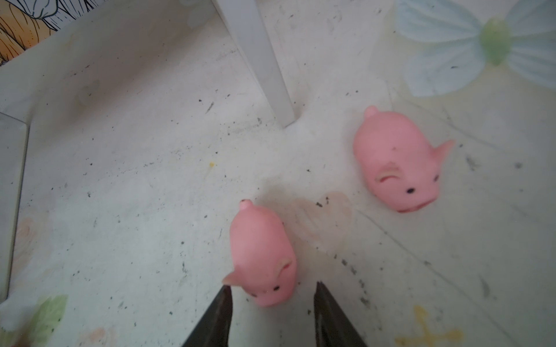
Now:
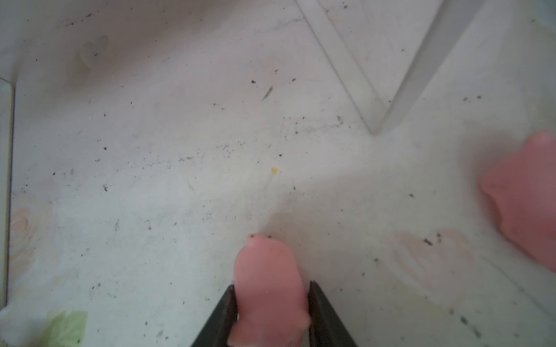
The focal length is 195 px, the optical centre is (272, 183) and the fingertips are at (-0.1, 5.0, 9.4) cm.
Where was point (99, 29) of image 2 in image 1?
[93, 76]
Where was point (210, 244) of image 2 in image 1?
[162, 228]
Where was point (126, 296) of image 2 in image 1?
[97, 278]
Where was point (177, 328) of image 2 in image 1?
[134, 298]
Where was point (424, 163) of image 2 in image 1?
[318, 145]
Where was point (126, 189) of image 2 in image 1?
[104, 193]
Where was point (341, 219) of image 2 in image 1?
[258, 195]
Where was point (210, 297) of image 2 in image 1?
[159, 270]
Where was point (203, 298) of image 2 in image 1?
[154, 271]
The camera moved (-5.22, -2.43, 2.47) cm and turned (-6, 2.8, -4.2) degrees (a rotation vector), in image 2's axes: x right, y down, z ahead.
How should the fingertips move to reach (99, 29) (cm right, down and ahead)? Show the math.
In image 1: (93, 76)
Lens distortion: small
With the camera's turn undone = (93, 76) rotated by (6, -2.8, 4.2) degrees = (71, 26)
Disparity in x = 71 - 99 = -28 px
Pixels from centre = 71 - 272 = -201 px
Depth = (focal length × move right - pixels from centre × move ahead) / disparity = (195 × (-5.22) - (-201) × 2.47) / (-28) = (-1017.9 - (-496.47)) / (-28) = -521.43 / (-28) = 18.6 cm
Right of the camera ≈ -16.4 cm
Down from the camera ≈ -13.7 cm
From the fingertips = (right, down, depth) - fingertips = (-16.4, -13.7, 18.6) - (-0.1, 5.0, 9.4) = (-16.3, -18.7, 9.2) cm
Between the fingers? no
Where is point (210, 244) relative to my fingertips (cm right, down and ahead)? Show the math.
In image 1: (162, 228)
Lens distortion: small
With the camera's turn undone = (162, 228) rotated by (6, -2.8, 4.2) degrees = (149, 199)
Disparity in x = 149 - 210 = -61 px
Pixels from centre = 149 - 272 = -123 px
Depth = (focal length × move right - pixels from centre × move ahead) / disparity = (195 × (-5.22) - (-123) × 2.47) / (-61) = (-1017.9 - (-303.81)) / (-61) = -714.09 / (-61) = 11.7 cm
Right of the camera ≈ -3.7 cm
Down from the camera ≈ 3.4 cm
From the fingertips = (right, down, depth) - fingertips = (-3.7, 3.4, 11.7) - (-0.1, 5.0, 9.4) = (-3.6, -1.6, 2.3) cm
Between the fingers? no
